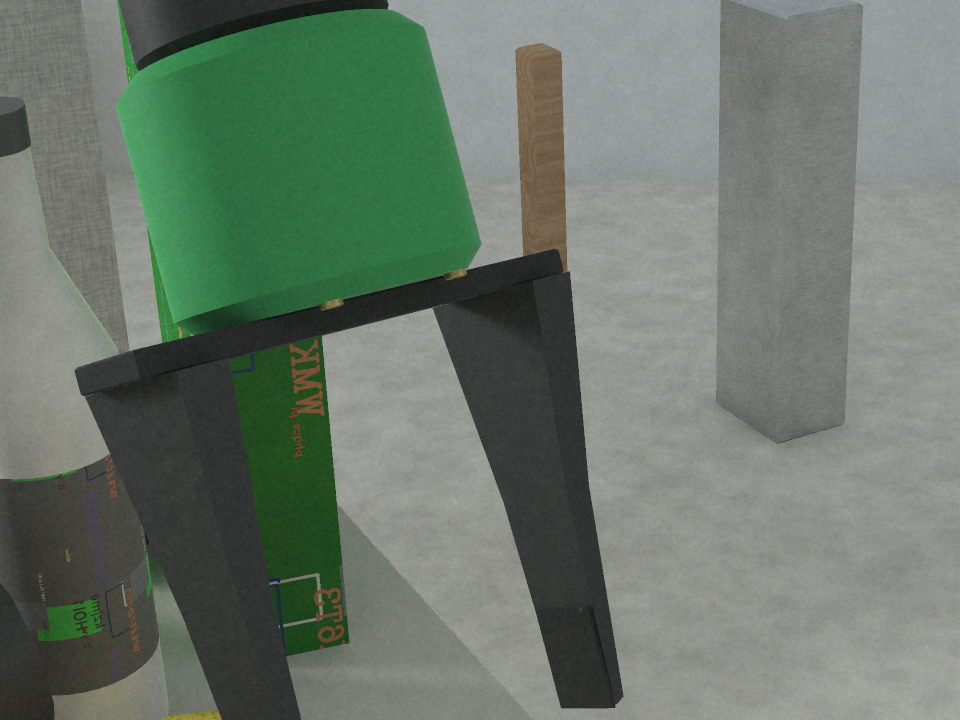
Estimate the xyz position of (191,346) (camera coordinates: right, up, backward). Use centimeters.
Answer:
(-5.6, 0.3, -34.9)

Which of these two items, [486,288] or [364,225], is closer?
[364,225]

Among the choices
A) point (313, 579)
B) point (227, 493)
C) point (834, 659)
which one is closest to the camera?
point (227, 493)

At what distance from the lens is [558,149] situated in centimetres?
217.4

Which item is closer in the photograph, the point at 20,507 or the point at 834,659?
the point at 20,507

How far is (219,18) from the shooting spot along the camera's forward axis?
14.12 inches

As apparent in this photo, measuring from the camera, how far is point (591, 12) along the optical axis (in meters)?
3.627

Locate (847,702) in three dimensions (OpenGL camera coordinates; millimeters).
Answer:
(425, -396, -2072)

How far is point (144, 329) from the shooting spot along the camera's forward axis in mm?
3158

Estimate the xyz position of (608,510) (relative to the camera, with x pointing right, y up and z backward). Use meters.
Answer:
(0.179, -0.210, -2.502)

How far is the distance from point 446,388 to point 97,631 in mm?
2094

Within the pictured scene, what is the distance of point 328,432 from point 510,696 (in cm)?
15.3

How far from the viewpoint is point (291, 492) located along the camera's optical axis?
2.810ft

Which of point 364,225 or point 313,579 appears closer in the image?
point 364,225

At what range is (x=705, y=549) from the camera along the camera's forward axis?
2395 millimetres

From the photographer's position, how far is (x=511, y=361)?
0.412 m

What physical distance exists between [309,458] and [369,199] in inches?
19.91

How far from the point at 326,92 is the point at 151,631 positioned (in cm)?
51.7

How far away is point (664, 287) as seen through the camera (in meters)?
3.224

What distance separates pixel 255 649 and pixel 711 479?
225.4cm

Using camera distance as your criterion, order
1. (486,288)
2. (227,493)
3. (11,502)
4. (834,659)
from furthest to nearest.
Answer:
(834,659) → (11,502) → (486,288) → (227,493)

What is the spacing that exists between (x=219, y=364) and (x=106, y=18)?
3610 millimetres

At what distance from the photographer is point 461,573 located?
236.8 cm
